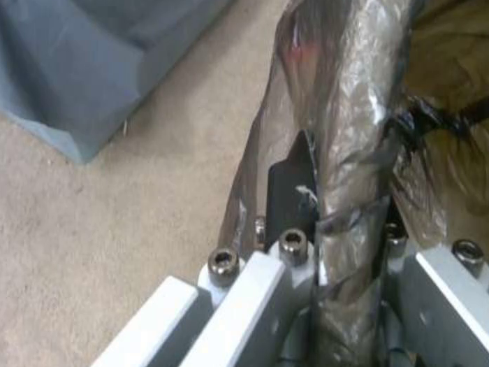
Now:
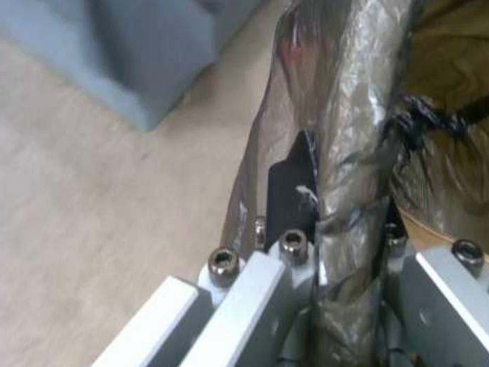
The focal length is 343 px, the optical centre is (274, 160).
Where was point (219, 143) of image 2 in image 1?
[155, 173]
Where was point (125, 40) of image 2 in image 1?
[46, 81]
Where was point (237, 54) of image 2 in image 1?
[177, 84]
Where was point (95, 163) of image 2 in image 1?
[27, 198]
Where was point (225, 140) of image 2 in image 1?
[162, 169]
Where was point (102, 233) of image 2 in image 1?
[31, 269]
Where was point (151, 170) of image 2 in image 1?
[85, 202]
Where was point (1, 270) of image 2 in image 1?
out of view
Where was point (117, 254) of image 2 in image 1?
[45, 290]
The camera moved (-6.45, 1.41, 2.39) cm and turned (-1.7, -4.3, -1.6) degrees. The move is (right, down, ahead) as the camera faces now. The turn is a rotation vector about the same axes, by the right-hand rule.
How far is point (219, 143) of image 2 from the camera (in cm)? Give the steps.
Same point in image 1: (155, 173)
Lens distortion: small
Without the rotation = (155, 173) rotated by (1.7, 4.3, 1.6) degrees = (183, 160)
Shift in x = 183 - 219 = -36 px
Pixels from centre = 183 - 274 = -91 px
Depth = (focal length * move right - pixels from centre * move ahead) / shift = (343 * (-6.45) - (-91) * 2.39) / (-36) = (-2212.35 - (-217.49)) / (-36) = -1994.86 / (-36) = 55.4 cm
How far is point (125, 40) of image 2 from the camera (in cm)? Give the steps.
Same point in image 1: (46, 81)
Lens distortion: small, but non-square pixels can throw off triangulation
Depth ≈ 39.3 cm
